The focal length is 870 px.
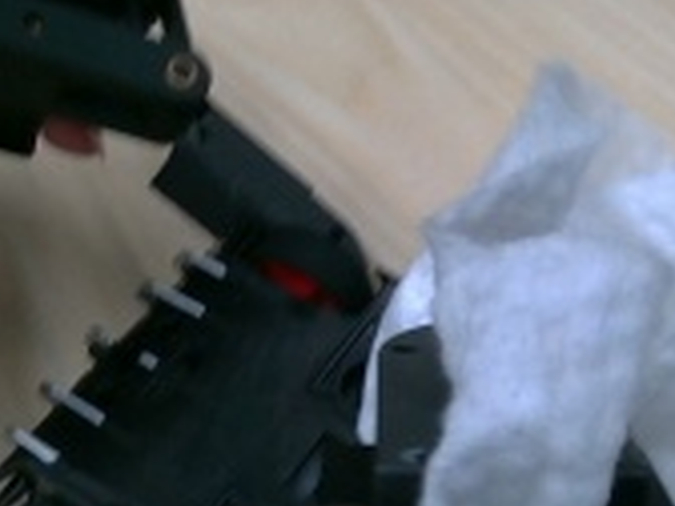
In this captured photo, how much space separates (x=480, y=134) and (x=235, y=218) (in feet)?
0.24

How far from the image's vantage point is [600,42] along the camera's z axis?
0.22 metres

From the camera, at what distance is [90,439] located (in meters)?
0.12

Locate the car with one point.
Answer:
[198, 411]

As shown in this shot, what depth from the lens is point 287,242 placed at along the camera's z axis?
0.15 metres

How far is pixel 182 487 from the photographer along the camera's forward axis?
11.5 centimetres

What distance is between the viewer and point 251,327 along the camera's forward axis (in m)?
0.13

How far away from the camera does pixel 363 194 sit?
0.654ft

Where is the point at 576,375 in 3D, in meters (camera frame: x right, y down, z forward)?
(0.022, 0.011, 0.077)

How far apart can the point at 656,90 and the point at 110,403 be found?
5.64 inches

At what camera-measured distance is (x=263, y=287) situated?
0.481 feet

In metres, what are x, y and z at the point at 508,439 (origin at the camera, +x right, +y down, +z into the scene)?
(0.015, 0.016, 0.073)

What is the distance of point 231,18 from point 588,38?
100mm

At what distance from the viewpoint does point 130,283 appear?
7.74 inches

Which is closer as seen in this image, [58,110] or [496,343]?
[496,343]

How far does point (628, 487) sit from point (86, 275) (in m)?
0.15

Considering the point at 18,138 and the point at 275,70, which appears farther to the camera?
the point at 275,70
